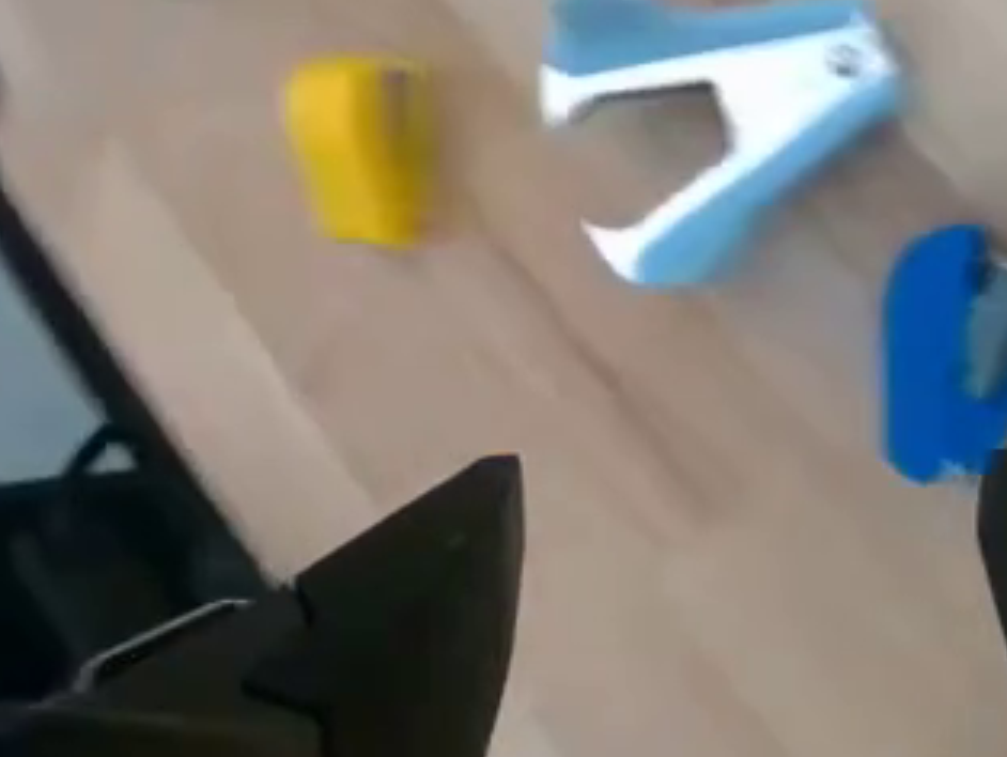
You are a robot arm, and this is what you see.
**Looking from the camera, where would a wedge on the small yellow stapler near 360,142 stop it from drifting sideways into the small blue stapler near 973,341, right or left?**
Right

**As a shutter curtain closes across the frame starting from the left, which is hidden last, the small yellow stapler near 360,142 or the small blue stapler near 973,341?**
The small blue stapler

